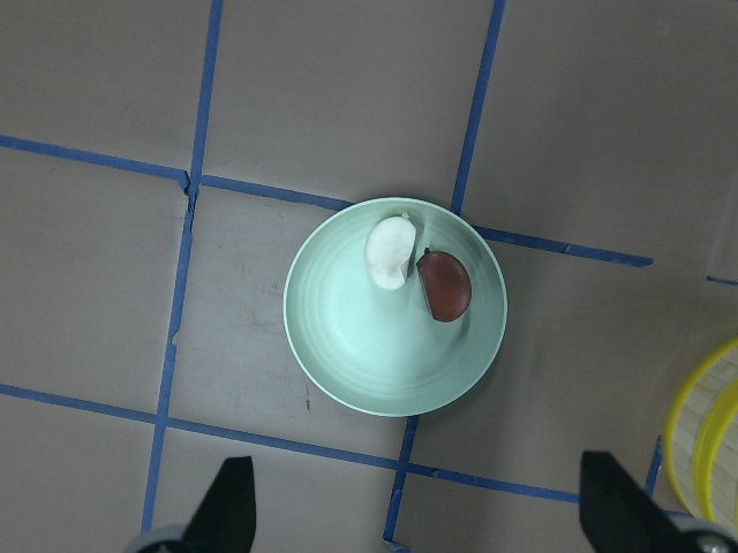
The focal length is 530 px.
Q1. From the wrist camera's view, which side of the brown bun located at (446, 287) faces away from the gripper: left or right?
[1] left [2] right
A1. 2

Q2. If the brown bun located at (446, 287) slid straight toward the gripper, which way would it move across this image, left or right?
[1] right [2] left
A2. 2

